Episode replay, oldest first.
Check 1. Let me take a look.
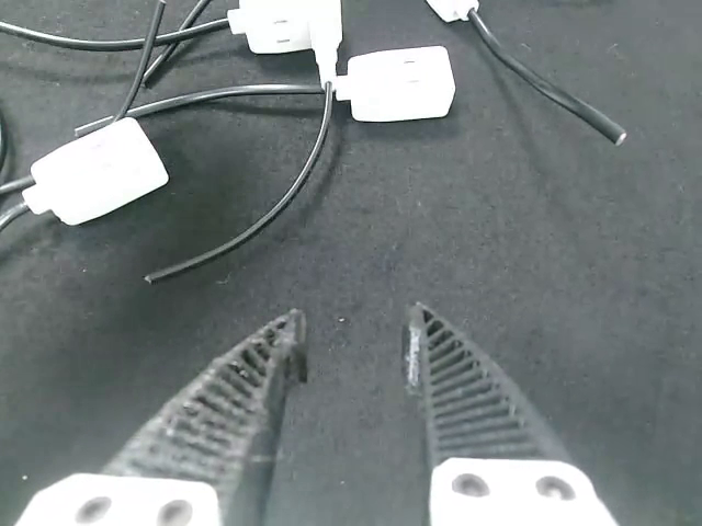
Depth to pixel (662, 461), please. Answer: 19.6 cm
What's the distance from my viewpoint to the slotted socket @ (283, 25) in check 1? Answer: 23.7 cm
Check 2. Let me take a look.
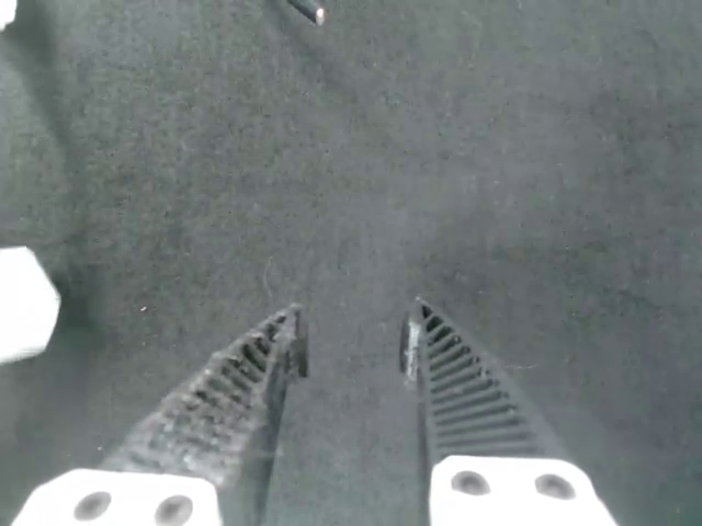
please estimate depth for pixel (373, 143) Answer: 20.1 cm
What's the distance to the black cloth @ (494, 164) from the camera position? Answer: 20.0 cm
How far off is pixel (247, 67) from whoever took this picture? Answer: 20.4 cm
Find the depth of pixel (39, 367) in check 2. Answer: 19.0 cm
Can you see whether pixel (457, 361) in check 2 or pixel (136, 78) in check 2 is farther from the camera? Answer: pixel (136, 78) in check 2
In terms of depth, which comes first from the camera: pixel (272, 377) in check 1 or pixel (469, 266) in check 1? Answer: pixel (272, 377) in check 1
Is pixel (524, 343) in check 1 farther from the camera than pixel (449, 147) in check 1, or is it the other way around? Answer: pixel (449, 147) in check 1
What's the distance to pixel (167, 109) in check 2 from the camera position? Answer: 20.2 cm
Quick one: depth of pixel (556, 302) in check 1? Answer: 21.8 cm
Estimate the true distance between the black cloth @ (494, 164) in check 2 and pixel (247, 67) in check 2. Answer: 10.7 cm
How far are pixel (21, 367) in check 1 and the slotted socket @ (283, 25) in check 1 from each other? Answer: 18.8 cm
